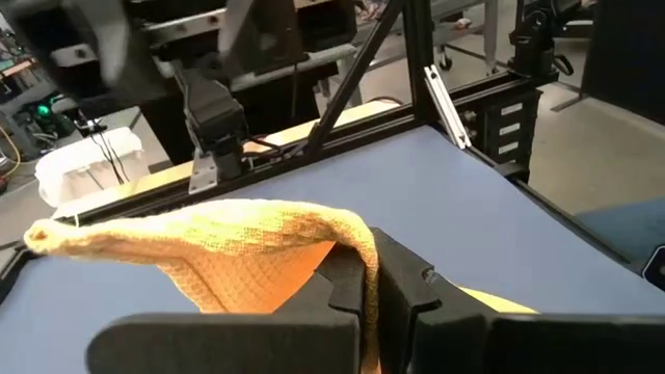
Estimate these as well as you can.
Could you estimate how far the towel near <348, 234> is from the camera? I need it in cm. Roughly is fine. Answer: 9 cm.
How far from the camera would you say the spot at pixel <607, 312> is? I need it in cm. Roughly is fine. Answer: 28 cm.
How far back from the lens is the spot at pixel <186, 94>? I need it in cm. Roughly is fine. Answer: 50 cm.
Camera-to-spot at pixel <99, 181> range? I need it in cm. Roughly is fine. Answer: 155 cm.
The spot at pixel <407, 258>: less than 16 cm from camera? Yes or no? Answer: Yes.
Which one is more distant from the lens: the spot at pixel <41, 301> or the spot at pixel <125, 189>? Answer: The spot at pixel <125, 189>.
How far from the camera would you say the spot at pixel <348, 284> is? I need it in cm. Roughly is fine. Answer: 7 cm.
Estimate the distance that separates the towel near <348, 234> and the spot at pixel <186, 94>. I need it in cm. Roughly is fine. Answer: 49 cm.
